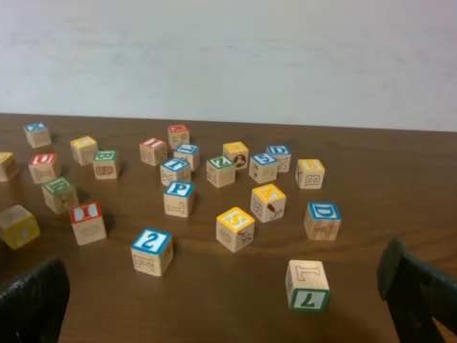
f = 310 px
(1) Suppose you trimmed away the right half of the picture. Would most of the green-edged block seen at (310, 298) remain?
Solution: no
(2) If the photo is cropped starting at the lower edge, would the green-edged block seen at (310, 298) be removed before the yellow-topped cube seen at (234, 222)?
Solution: yes
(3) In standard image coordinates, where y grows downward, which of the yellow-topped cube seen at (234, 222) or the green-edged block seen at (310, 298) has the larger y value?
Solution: the green-edged block
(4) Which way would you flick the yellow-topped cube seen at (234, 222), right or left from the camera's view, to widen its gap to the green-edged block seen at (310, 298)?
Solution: left
